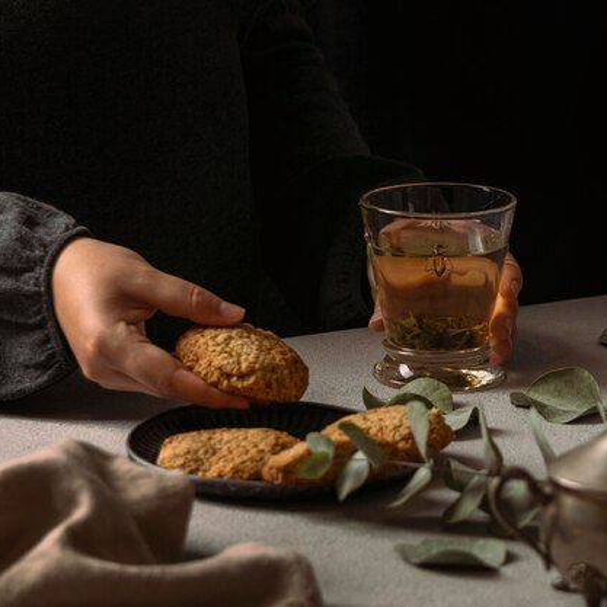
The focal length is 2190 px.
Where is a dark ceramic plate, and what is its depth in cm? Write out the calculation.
Position in the image: (240, 418)
Endpoints: (127, 438), (409, 470)
Apparent size = √((409 - 127)² + (470 - 438)²) = 284 px
Actual size ≈ 14.3 cm
Distance from the camera = focal length × actual size / apparent size = 2190 × 14.3 / 284 = 110.3 cm
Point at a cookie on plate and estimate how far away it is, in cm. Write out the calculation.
Position in the image: (344, 446)
Endpoints: (262, 470), (446, 424)
Apparent size = √((446 - 262)² + (470 - 424)²) = 190 px
Actual size ≈ 8.9 cm
Distance from the camera = focal length × actual size / apparent size = 2190 × 8.9 / 190 = 102.6 cm
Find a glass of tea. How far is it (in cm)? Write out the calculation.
Position in the image: (437, 278)
Endpoints: (435, 182), (440, 380)
Apparent size = √((440 - 435)² + (380 - 182)²) = 198 px
Actual size ≈ 10.9 cm
Distance from the camera = focal length × actual size / apparent size = 2190 × 10.9 / 198 = 120.6 cm
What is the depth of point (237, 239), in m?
1.573
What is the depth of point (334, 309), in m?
1.465
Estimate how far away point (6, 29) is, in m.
1.443
